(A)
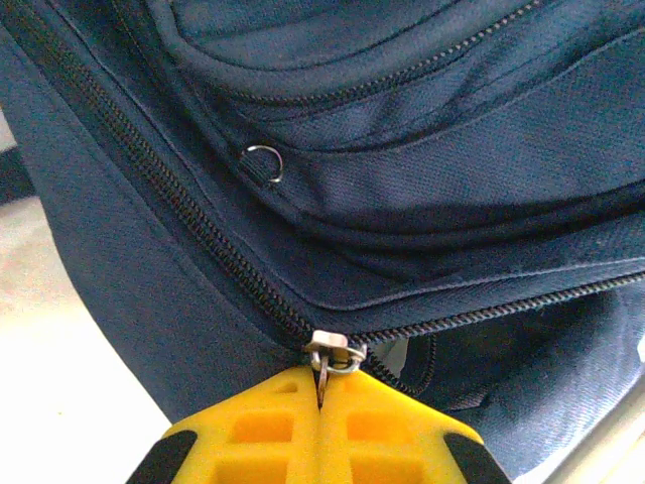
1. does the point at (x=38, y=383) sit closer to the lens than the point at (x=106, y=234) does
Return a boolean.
False
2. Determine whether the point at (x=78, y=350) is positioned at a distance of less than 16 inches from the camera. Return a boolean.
True
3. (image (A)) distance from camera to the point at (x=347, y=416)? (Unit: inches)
2.7
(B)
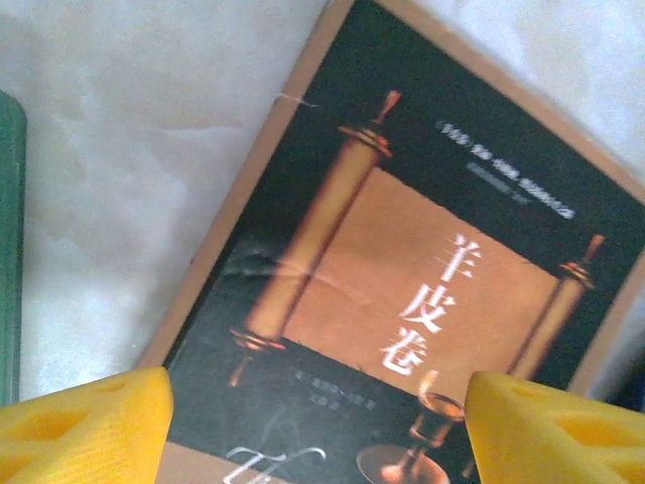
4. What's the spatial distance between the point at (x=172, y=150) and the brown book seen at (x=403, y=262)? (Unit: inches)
3.1
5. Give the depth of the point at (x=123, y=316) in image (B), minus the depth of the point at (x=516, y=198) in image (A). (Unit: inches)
0.9
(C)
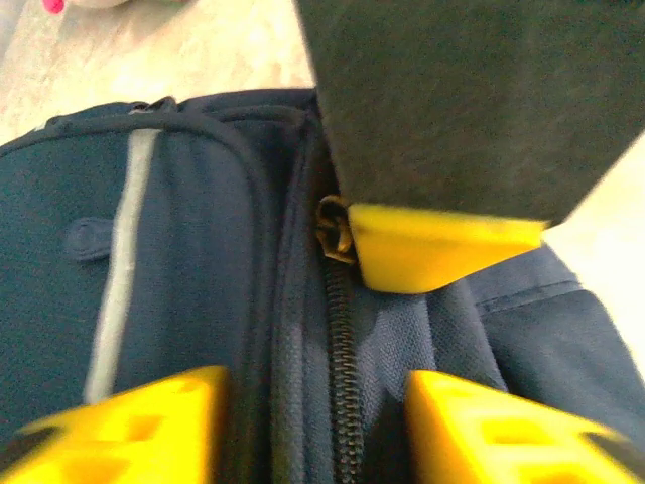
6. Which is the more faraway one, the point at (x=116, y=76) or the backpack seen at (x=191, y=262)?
point at (x=116, y=76)
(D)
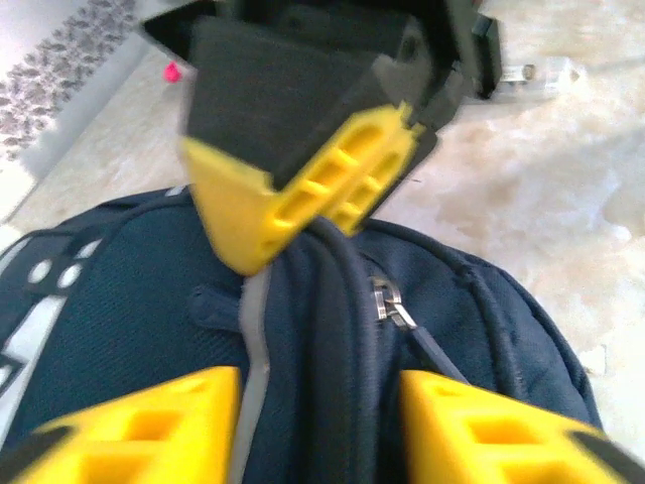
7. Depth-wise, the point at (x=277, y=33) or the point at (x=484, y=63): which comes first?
point at (x=277, y=33)
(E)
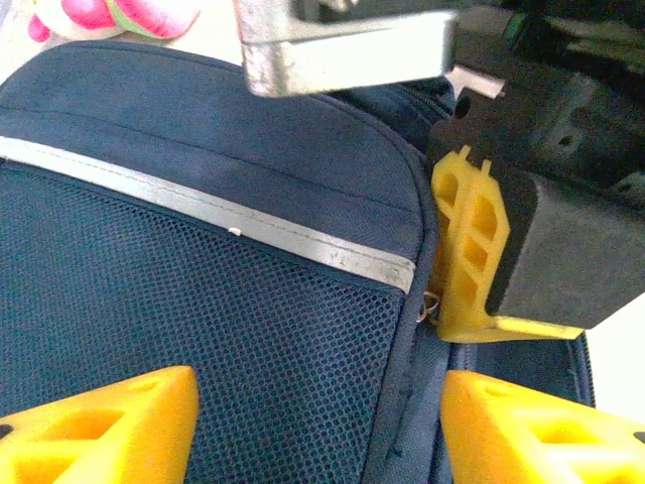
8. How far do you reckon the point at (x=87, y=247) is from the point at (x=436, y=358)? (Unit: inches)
5.2
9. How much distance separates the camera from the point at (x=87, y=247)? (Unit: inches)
5.6
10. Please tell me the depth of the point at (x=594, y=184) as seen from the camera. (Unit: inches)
3.6
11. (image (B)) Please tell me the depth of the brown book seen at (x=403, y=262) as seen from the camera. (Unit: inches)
4.9
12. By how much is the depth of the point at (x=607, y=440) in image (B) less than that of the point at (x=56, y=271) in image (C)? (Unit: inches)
3.0
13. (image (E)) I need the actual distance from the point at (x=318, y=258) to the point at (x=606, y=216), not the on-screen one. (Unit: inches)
3.0
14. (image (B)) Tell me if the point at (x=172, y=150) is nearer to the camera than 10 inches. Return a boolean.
True
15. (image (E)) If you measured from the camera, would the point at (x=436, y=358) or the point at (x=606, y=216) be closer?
point at (x=606, y=216)
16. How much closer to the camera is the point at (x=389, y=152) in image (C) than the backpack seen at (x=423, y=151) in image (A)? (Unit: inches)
1.7
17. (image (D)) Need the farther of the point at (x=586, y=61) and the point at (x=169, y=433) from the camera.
point at (x=586, y=61)
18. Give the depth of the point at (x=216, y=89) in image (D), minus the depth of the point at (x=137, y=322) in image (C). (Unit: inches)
-0.8
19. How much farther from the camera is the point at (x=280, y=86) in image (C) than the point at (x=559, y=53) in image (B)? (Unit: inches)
5.0
